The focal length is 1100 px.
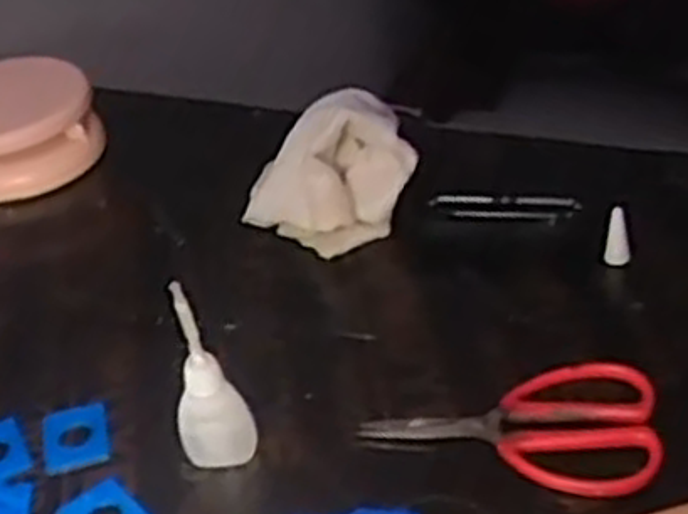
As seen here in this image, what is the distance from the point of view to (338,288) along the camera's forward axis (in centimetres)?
65.3

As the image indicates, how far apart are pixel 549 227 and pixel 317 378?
0.174 metres

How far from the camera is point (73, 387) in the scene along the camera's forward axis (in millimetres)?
615

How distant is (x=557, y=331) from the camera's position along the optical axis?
59.4 centimetres

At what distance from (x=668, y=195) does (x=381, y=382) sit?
0.769ft

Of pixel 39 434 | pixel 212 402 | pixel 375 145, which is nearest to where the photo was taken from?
pixel 212 402

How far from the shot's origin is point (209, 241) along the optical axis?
0.704 m

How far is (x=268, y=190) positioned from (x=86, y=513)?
245 mm

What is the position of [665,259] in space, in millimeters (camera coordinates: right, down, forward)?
(190, 1, 636)

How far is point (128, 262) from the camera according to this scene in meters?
0.696

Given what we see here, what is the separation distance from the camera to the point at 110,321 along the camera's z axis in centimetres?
64.6

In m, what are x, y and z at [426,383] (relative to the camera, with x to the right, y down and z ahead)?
(0.044, 0.067, 0.574)

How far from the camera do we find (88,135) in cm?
78.0

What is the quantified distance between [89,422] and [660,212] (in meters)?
0.359

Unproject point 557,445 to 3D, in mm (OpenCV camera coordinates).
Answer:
(104, 92, 525)

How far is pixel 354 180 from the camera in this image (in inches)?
26.97

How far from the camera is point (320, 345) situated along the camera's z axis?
2.001 ft

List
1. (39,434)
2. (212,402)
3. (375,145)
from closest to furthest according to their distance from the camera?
(212,402) < (39,434) < (375,145)

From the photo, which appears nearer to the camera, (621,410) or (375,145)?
(621,410)

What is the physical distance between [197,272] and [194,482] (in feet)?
0.537

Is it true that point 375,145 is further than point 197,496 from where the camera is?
Yes

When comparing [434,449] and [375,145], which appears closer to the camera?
[434,449]

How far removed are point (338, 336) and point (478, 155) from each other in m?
0.193
